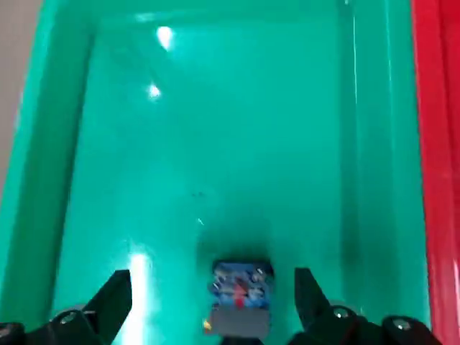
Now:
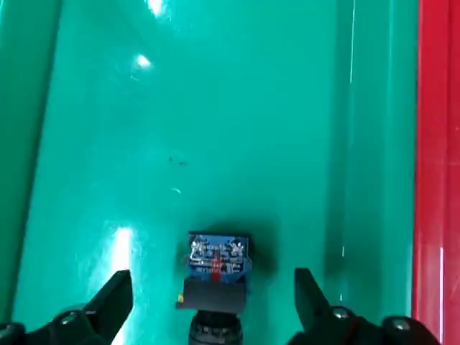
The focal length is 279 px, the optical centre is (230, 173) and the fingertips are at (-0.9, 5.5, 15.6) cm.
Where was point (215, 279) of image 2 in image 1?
[238, 305]
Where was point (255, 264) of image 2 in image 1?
[275, 288]
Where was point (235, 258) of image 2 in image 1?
[256, 283]
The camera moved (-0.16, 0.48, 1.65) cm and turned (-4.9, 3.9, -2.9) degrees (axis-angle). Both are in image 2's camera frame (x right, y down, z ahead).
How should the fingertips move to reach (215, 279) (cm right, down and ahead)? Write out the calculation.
In image 1: (238, 305)
Lens distortion: small
With the camera's turn undone = (238, 305) rotated by (4.9, -3.9, 2.9) degrees = (213, 277)
Shift in x = 213 - 215 = -2 px, too small to triangulate
Estimated depth ~ 14.5 cm
Right of the camera = (x - centre x) * depth / focal length = (215 - 230) * 14.5 / 279 = -0.8 cm
Down from the camera = (y - centre y) * depth / focal length = (279 - 173) * 14.5 / 279 = 5.5 cm
From the fingertips = (right, down, depth) - fingertips = (-0.8, 5.5, 14.5) - (-0.9, 5.5, 15.6) = (0.1, 0.0, -1.1) cm
Between the fingers? yes
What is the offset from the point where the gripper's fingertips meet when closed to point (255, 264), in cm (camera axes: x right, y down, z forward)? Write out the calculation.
In image 1: (275, 288)
Lens distortion: small
With the camera's turn undone = (275, 288) rotated by (4.9, -3.9, 2.9) degrees = (250, 262)
Shift in x = 250 - 255 = -5 px, too small to triangulate
Estimated depth ~ 17.0 cm
Right of the camera = (x - centre x) * depth / focal length = (255 - 230) * 17.0 / 279 = 1.5 cm
Down from the camera = (y - centre y) * depth / focal length = (264 - 173) * 17.0 / 279 = 5.5 cm
From the fingertips = (right, down, depth) - fingertips = (1.5, 5.5, 17.0) - (-0.9, 5.5, 15.6) = (2.4, 0.0, 1.4) cm
Between the fingers? maybe
